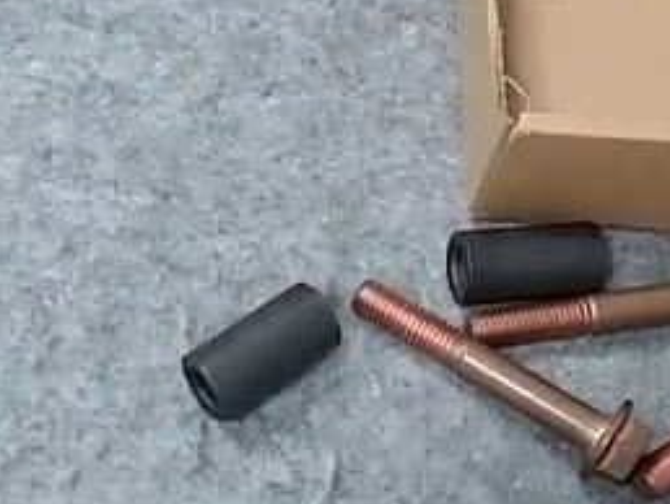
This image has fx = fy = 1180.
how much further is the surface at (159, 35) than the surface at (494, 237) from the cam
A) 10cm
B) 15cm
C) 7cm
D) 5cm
D

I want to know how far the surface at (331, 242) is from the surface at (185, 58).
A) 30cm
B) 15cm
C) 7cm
C

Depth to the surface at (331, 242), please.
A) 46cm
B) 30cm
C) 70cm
B

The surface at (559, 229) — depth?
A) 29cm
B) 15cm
A

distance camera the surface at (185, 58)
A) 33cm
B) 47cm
A

